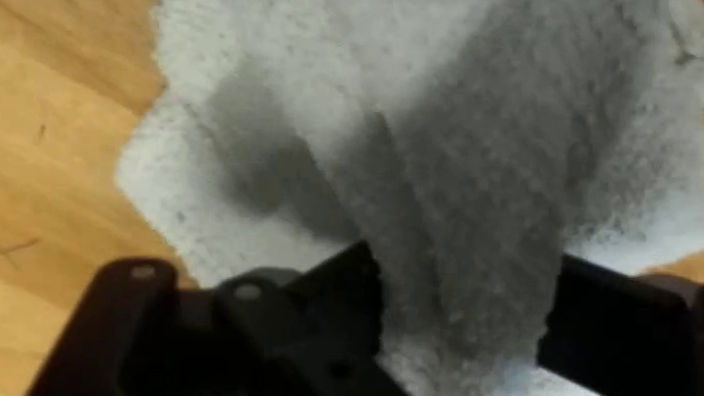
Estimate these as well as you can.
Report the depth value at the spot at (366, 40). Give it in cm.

~14.8 cm

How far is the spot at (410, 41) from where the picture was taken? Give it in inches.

~5.7 in

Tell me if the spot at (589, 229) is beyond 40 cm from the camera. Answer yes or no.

No

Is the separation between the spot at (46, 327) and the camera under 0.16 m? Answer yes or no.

No

